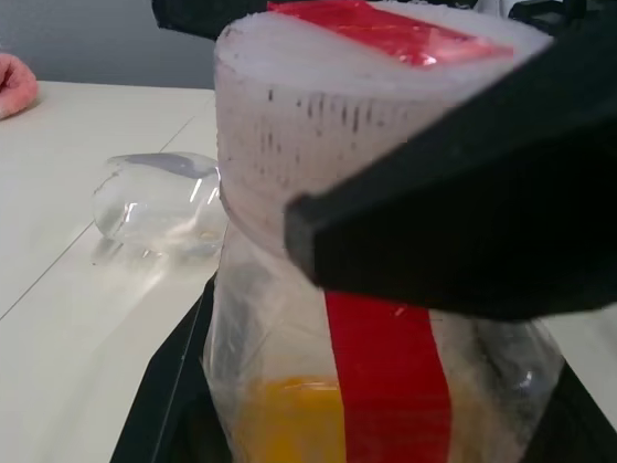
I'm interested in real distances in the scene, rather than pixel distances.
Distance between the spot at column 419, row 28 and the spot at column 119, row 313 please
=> Roughly 249 millimeters.
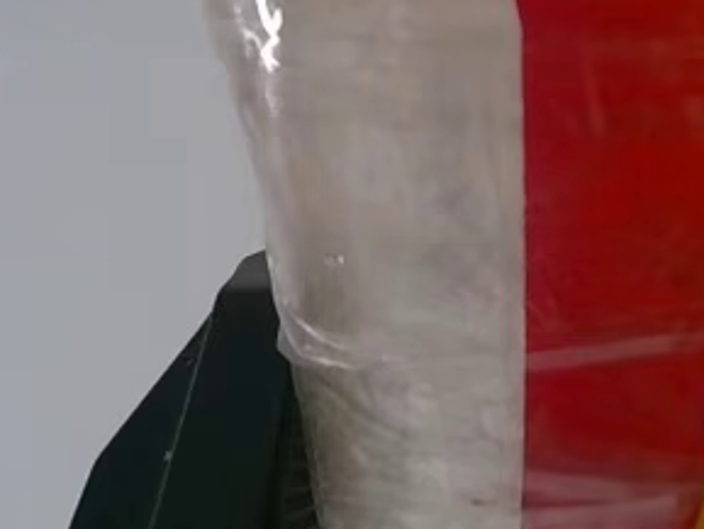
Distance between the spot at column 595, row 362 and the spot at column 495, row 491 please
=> Roughly 13 millimeters.
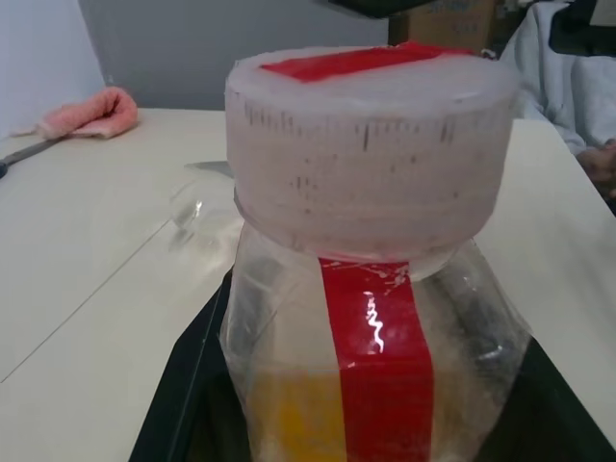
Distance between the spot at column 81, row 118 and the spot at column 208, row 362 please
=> Roughly 647 millimeters.
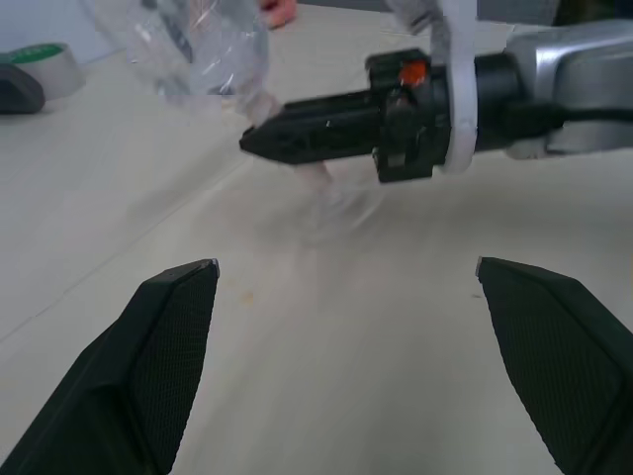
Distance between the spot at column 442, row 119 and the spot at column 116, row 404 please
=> Roughly 173 millimeters.
